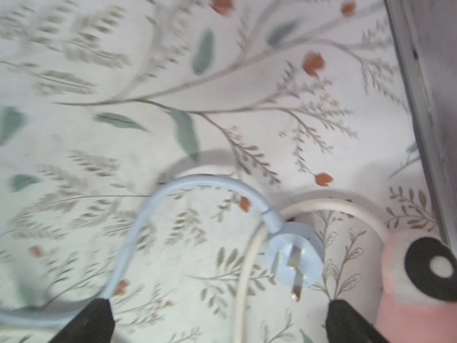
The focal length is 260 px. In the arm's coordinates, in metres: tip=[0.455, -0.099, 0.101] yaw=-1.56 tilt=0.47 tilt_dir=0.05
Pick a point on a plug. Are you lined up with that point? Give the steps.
Plug: pixel (292, 262)
Going straight down, the gripper lands at: (222, 245)
Error right in the picture: about 0.044 m
Error up in the picture: about -0.003 m
Picture right, in the arm's axes = (cos(yaw), sin(yaw)) = (cos(-1.56), sin(-1.56)) = (0.011, -1.000)
Picture up, in the arm's axes = (-sin(yaw), cos(yaw)) = (1.000, 0.011)
Move = error right * picture right + error up * picture up = 0.044 * (0.011, -1.000) + (-0.003) * (1.000, 0.011) = (-0.003, -0.044) m
Goal = tip + move = (0.455, -0.099) + (-0.003, -0.044) = (0.452, -0.143) m
Distance to move = sqrt((-0.003)^2 + (-0.044)^2) = 0.044 m
Lined up (within 0.02 m)? 0.044 >= 0.02, so no
